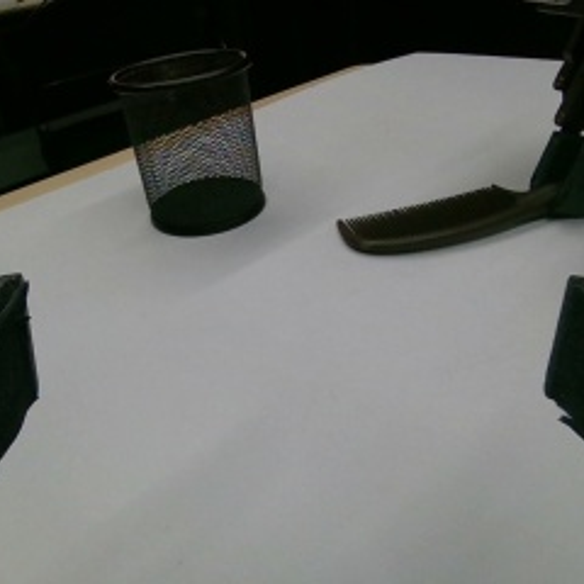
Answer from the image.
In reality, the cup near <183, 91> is 77 millimetres wide.
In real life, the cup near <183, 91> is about 122 millimetres long.
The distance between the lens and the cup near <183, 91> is 310 millimetres.
